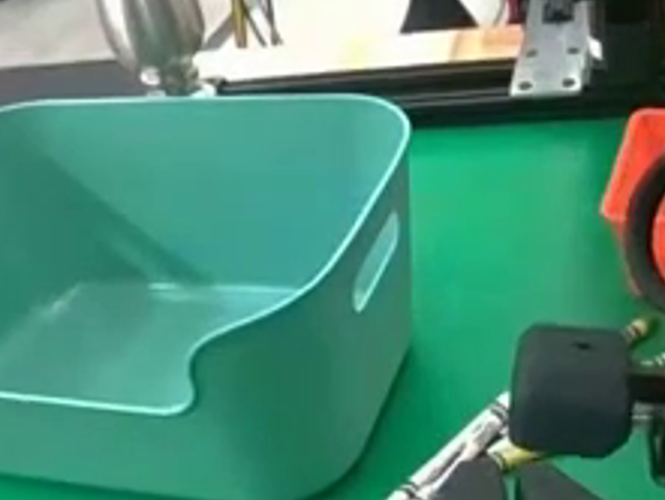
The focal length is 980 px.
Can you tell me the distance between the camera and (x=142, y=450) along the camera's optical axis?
16.34 inches

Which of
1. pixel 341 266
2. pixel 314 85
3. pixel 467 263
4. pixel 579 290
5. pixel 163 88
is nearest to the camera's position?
pixel 341 266

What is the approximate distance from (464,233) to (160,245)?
0.179 m

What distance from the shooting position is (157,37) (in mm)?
597

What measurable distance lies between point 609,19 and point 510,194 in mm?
147

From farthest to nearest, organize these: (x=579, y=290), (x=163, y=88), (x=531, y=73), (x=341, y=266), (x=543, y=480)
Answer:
(x=531, y=73)
(x=163, y=88)
(x=579, y=290)
(x=341, y=266)
(x=543, y=480)

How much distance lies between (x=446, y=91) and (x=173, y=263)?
0.263m

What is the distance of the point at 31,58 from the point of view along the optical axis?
3522 mm

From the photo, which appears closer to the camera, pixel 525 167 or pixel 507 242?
pixel 507 242

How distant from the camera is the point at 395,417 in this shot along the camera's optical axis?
1.527ft

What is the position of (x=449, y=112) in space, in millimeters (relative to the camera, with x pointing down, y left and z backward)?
(-97, -85, -703)

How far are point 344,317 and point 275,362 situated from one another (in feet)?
0.127

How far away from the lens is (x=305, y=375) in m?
0.385

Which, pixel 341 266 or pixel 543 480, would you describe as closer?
pixel 543 480

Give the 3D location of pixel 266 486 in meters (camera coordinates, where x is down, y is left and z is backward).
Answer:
(0.101, 0.028, -0.414)

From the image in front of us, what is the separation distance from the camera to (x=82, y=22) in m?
3.707

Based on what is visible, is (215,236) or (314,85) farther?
(314,85)

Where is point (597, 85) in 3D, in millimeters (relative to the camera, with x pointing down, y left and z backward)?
(-113, -184, -670)

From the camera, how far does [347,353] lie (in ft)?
1.334

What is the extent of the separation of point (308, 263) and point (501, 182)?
0.154 m

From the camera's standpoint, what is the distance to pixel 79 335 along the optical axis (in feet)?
1.872

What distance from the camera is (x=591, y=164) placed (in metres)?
0.619

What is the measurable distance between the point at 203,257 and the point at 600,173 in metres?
0.251
